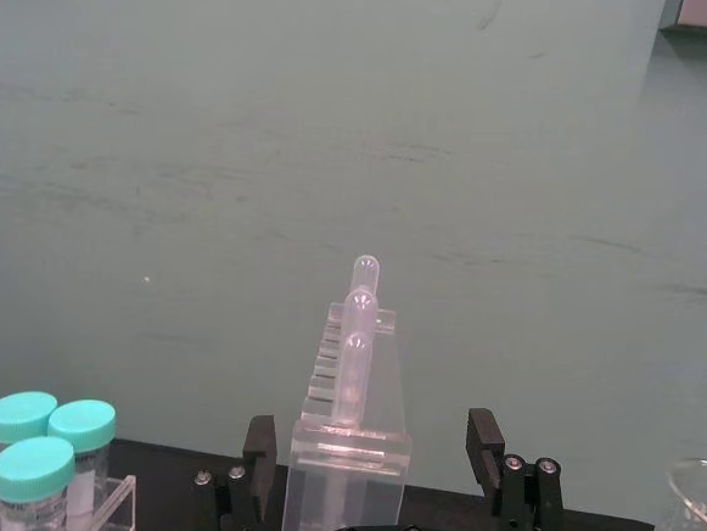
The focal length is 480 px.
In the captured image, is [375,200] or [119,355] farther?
[119,355]

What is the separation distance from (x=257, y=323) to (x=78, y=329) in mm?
272

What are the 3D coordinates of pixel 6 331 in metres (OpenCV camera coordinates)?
(-0.520, 0.099, 0.711)

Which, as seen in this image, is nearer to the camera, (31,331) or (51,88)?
(51,88)

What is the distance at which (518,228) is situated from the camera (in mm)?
625

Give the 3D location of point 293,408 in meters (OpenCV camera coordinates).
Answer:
(-0.089, 0.213, 0.715)

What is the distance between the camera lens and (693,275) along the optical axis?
640 millimetres

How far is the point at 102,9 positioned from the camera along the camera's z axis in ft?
1.926

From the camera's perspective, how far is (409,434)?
710 mm

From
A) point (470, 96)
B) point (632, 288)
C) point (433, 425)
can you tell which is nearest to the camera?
point (470, 96)

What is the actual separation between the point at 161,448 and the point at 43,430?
18.3cm

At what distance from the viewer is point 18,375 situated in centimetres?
73.0

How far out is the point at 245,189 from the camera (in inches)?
24.82

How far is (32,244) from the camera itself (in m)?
0.673

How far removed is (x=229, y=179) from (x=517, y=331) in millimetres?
439

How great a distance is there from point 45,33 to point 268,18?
29.0cm

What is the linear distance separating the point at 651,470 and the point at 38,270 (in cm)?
94.8

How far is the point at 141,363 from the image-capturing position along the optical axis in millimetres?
713

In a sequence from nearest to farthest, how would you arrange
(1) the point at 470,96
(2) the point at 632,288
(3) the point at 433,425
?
(1) the point at 470,96, (2) the point at 632,288, (3) the point at 433,425

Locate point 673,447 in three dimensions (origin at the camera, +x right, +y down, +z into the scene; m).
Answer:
(0.473, 0.269, 0.705)

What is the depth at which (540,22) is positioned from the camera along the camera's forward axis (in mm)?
570

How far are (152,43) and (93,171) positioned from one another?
18.8 centimetres
